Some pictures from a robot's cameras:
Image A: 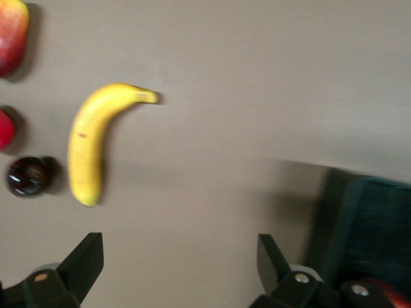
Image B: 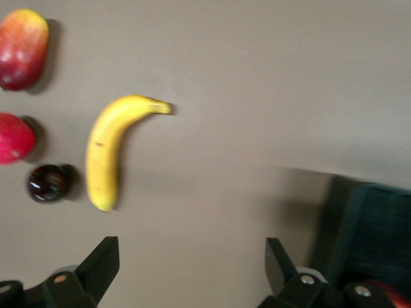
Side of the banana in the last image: left.
